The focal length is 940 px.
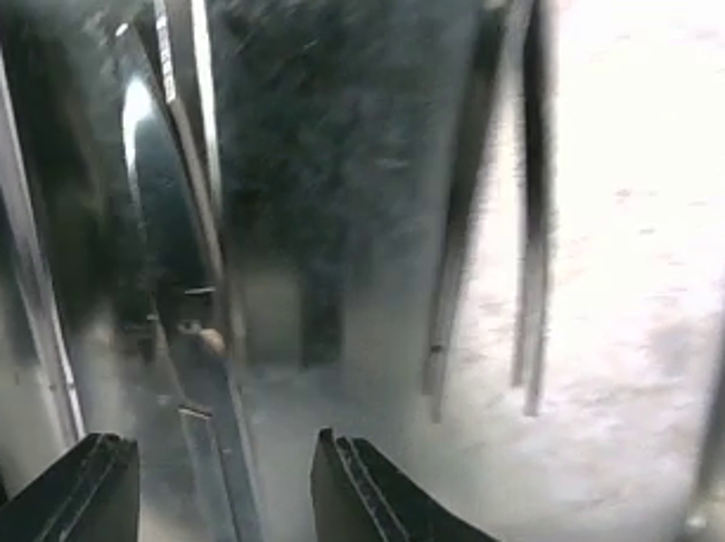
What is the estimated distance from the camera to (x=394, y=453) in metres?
0.17

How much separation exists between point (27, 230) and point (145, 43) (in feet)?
0.12

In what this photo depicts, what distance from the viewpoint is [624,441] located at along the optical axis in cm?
18.1

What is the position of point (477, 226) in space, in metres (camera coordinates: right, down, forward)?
(0.018, -0.007, 0.153)

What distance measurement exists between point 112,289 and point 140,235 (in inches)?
0.44

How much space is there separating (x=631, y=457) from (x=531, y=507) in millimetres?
21

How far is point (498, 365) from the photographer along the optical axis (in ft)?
0.55

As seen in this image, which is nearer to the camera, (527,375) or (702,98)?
(702,98)

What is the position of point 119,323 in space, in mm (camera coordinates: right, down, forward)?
(-40, 9, 151)

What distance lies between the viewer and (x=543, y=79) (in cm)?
14.3

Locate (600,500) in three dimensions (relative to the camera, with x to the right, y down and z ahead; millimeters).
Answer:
(46, 45, 187)

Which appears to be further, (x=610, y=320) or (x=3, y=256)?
(x=610, y=320)

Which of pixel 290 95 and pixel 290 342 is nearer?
pixel 290 95

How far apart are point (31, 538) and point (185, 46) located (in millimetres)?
73

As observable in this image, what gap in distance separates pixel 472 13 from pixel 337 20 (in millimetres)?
19

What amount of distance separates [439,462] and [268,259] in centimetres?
5.5

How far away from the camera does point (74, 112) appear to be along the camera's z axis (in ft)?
0.44

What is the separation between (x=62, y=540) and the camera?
9.1 centimetres

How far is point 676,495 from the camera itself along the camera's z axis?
190mm

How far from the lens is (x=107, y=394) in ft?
0.52

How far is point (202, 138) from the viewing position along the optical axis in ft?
0.46
